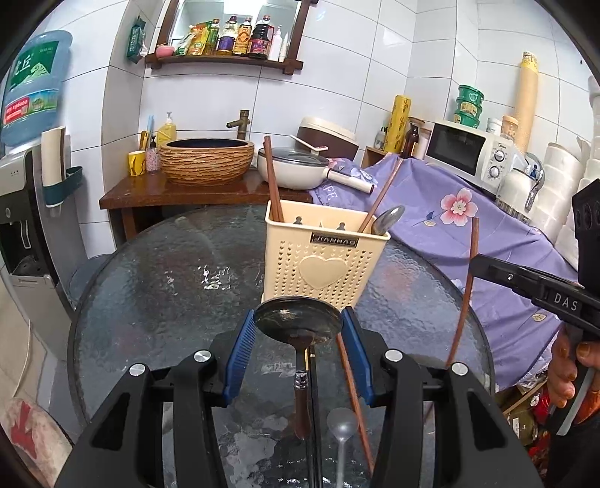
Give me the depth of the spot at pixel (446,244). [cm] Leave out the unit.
69
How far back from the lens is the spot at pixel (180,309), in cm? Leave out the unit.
30
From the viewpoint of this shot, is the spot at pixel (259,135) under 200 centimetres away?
Yes.
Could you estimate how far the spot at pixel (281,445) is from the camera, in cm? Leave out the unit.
17
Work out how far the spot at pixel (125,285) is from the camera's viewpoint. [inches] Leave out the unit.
12
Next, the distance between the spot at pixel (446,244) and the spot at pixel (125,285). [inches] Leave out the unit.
36
